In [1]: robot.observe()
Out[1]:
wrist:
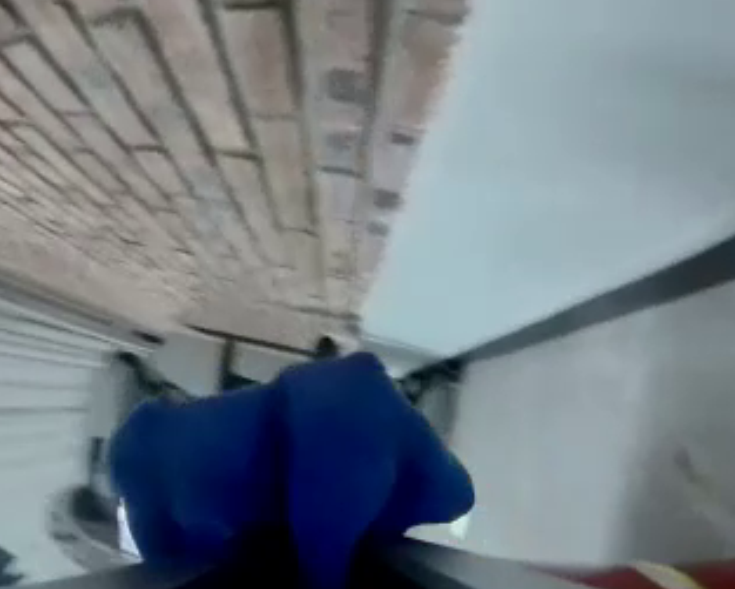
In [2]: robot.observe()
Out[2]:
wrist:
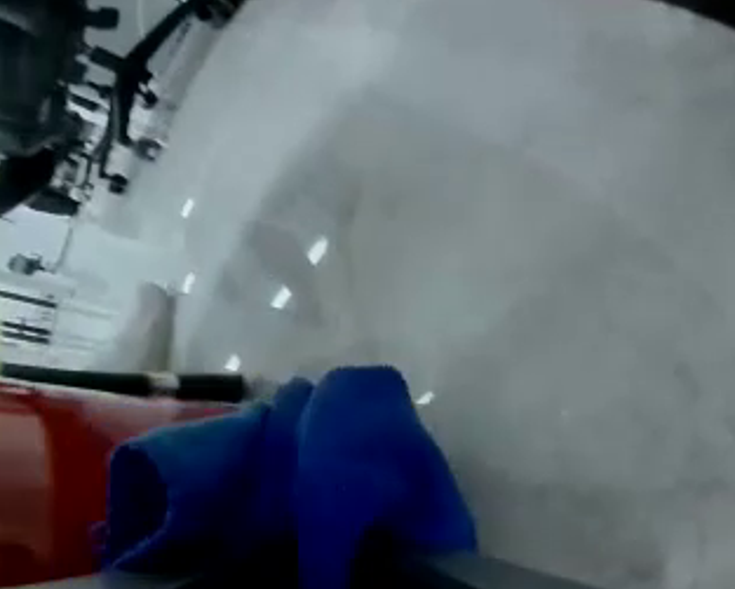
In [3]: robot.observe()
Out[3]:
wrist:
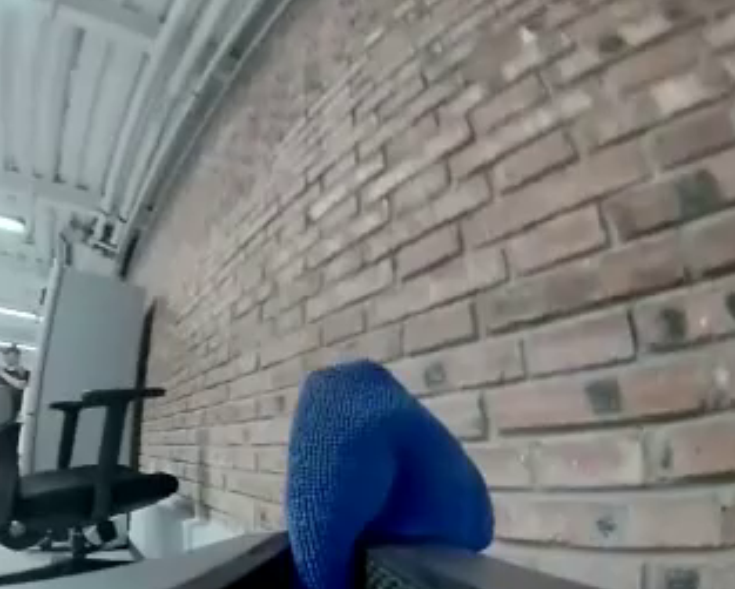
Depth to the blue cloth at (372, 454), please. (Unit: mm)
94 mm
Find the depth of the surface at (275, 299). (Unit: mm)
791 mm
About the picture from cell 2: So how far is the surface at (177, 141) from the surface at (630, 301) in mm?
698 mm
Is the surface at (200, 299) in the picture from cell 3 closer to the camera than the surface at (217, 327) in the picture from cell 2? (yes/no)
No
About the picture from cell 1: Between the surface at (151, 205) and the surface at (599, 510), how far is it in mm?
801 mm
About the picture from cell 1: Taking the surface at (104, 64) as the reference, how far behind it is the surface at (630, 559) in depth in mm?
39 mm
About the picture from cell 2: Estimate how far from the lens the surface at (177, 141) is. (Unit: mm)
581 mm
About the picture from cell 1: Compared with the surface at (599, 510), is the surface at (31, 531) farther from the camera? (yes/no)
Yes
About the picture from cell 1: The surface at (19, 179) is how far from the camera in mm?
447 mm
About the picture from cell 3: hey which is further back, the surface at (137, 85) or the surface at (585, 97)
The surface at (137, 85)
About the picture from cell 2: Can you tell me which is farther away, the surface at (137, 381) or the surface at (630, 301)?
The surface at (137, 381)
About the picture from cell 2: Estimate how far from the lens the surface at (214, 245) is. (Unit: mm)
323 mm
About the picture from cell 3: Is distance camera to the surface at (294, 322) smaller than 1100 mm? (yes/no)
Yes
